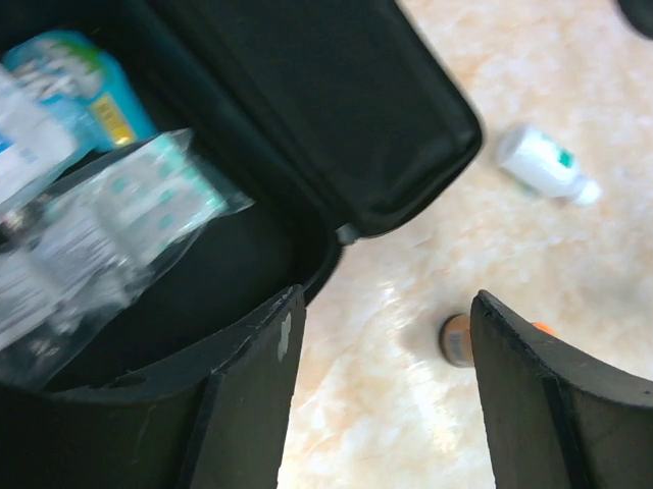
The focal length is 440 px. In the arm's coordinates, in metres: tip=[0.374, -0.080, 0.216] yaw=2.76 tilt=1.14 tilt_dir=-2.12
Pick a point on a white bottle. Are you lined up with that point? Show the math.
White bottle: pixel (537, 160)
Going straight down, the gripper lands at: (293, 329)
Offset right in the picture: about 0.201 m
Offset up in the picture: about 0.151 m
Picture right, in the arm's axes = (cos(yaw), sin(yaw)) = (cos(2.76), sin(2.76)) = (-0.928, 0.372)
Picture up, in the arm's axes = (-sin(yaw), cos(yaw)) = (-0.372, -0.928)
Move = offset right * picture right + offset up * picture up = 0.201 * (-0.928, 0.372) + 0.151 * (-0.372, -0.928) = (-0.243, -0.065) m
New position = tip + move = (0.374, -0.080) + (-0.243, -0.065) = (0.131, -0.145) m
Distance to move = sqrt((-0.243)^2 + (-0.065)^2) = 0.252 m
Lined up (within 0.02 m)? 0.252 >= 0.02, so no
